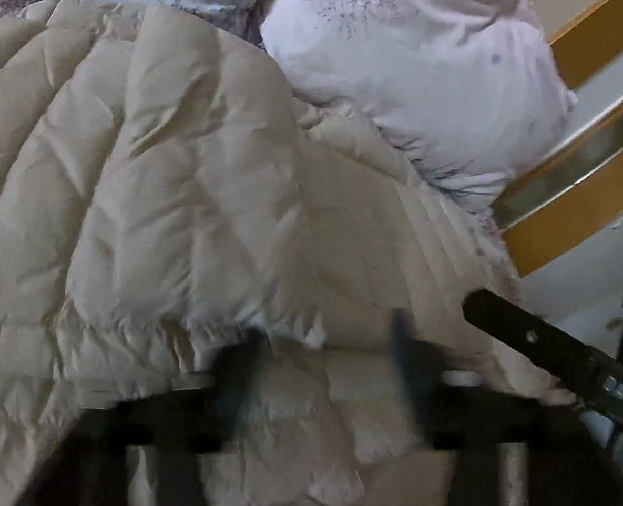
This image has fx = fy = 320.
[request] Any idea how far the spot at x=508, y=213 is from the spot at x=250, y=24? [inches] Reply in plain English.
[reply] The vector from the spot at x=508, y=213 to the spot at x=250, y=24 has a length of 66 inches.
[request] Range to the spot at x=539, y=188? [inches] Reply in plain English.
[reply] The estimated depth of the spot at x=539, y=188 from the camera is 53 inches.
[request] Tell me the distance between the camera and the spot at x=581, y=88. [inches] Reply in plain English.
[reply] The camera depth at the spot at x=581, y=88 is 18 inches.
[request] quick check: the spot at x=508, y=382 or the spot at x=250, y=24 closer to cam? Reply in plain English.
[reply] Looking at the spot at x=508, y=382 and the spot at x=250, y=24, the camera sits closer to the spot at x=250, y=24.
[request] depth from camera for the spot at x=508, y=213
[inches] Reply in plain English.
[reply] The camera is separated from the spot at x=508, y=213 by 59 inches.
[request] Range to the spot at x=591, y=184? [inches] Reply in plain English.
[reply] Along the camera's viewing axis, the spot at x=591, y=184 is 48 inches out.
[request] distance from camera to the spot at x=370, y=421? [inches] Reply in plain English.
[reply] The spot at x=370, y=421 sits 6 inches from the camera.
